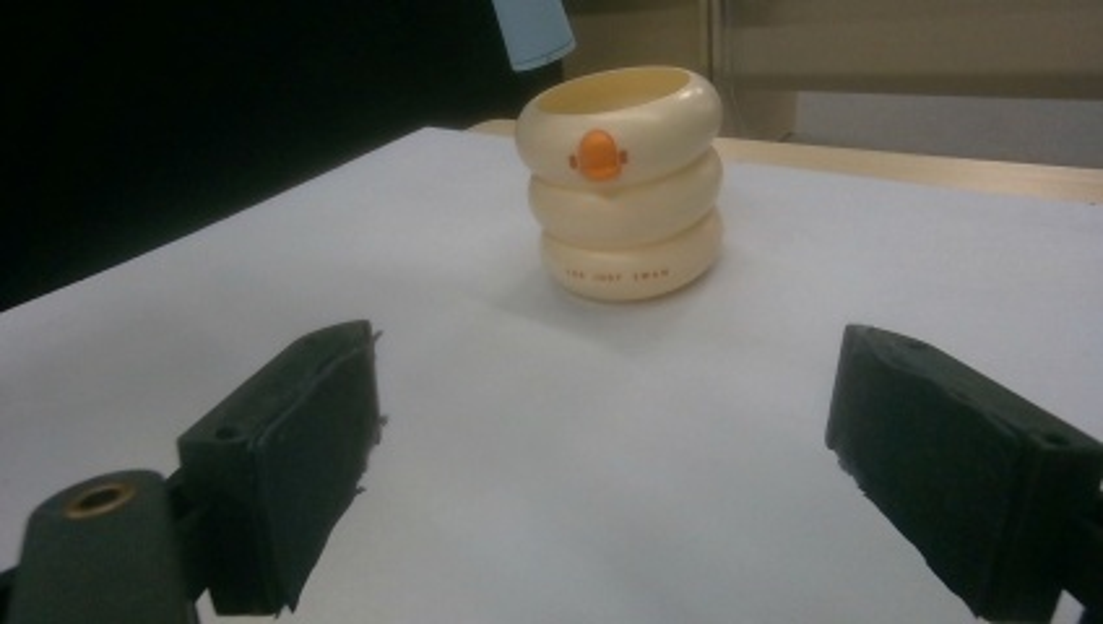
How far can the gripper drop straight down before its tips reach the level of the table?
10.5 cm
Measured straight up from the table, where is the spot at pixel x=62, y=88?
12.8 cm
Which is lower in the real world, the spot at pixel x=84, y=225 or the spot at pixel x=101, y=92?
the spot at pixel x=84, y=225
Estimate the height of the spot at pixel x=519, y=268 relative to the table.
0.0 cm
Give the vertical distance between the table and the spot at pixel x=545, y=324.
0.0 cm
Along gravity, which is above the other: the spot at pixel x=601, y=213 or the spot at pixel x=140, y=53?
the spot at pixel x=140, y=53
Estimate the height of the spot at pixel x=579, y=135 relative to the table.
9.4 cm
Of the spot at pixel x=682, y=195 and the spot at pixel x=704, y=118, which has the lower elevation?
the spot at pixel x=682, y=195
